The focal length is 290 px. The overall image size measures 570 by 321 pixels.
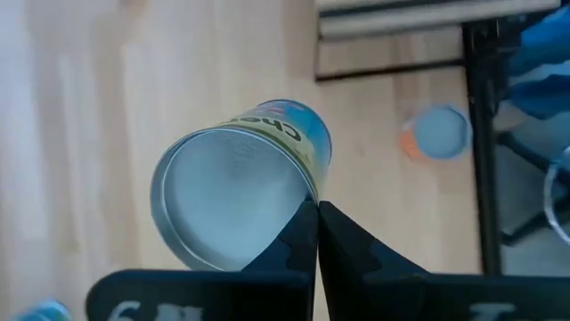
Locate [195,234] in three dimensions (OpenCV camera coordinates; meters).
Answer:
(-0.039, 0.029, 0.120)

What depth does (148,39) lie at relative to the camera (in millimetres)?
410

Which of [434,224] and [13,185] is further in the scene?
[13,185]

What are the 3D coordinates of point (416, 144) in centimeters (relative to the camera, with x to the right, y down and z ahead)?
(15.0, -2.3, 33.6)

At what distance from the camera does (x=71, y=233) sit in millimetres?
419

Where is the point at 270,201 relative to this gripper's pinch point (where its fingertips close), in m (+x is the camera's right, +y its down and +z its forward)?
(-0.017, -0.004, 0.008)

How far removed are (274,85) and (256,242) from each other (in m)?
0.313

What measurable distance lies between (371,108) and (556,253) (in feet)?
3.594

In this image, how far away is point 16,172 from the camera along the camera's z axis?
1.386 feet

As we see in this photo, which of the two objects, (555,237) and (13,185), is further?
(555,237)

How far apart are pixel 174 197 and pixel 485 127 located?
1.334ft

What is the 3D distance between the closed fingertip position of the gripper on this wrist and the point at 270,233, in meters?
0.022

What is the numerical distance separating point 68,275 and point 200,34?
15.80 inches

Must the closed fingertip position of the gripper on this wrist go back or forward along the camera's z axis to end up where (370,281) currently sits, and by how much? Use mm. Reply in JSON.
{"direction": "back", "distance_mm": 55}

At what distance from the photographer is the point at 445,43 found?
0.382 m

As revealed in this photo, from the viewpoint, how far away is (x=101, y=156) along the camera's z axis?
0.415 metres

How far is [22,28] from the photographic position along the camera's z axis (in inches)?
16.61

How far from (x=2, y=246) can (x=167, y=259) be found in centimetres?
25.3

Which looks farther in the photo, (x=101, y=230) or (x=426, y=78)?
(x=101, y=230)

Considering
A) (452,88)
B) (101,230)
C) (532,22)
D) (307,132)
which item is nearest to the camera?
(307,132)

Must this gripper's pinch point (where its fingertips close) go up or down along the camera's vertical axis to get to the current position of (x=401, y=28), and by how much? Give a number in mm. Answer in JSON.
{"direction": "up", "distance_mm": 128}

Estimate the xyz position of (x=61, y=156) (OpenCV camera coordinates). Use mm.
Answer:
(-331, -11, 419)

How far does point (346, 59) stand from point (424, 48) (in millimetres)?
104

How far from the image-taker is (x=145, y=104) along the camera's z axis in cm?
41.1

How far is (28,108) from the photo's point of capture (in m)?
0.422

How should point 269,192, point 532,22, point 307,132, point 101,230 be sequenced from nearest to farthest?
point 269,192
point 307,132
point 532,22
point 101,230

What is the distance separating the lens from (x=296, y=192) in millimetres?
115
